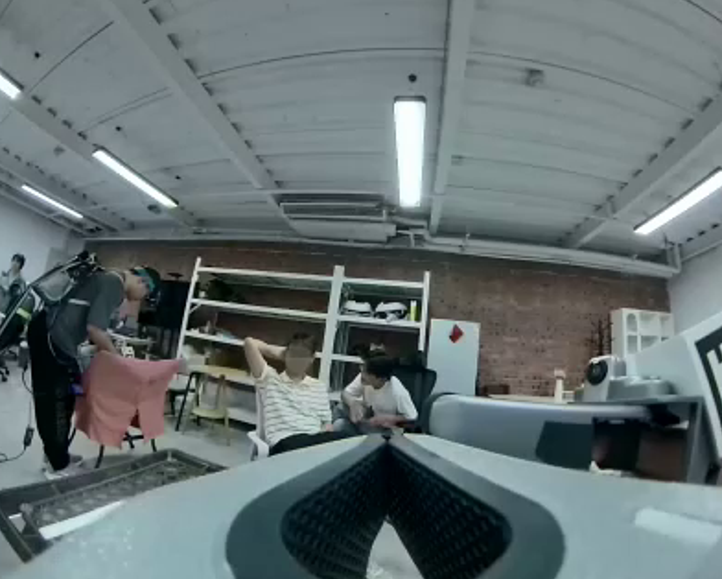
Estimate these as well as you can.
Which is further into the scene, point (483,343) or point (166,294)?
point (166,294)
In this image, is point (477,82) over 3.2 m away from the camera? (Y/N)
N
Who's farther from the camera here, point (135,332) or point (251,135)?
point (135,332)
Tell me how far into the scene point (500,189) sits, measured from the camera. Answer in m. Round it. Just the number.
2.8
How far away from the viewer does point (505,126) sit? Answer in m. Round it. Just the number.
1.9
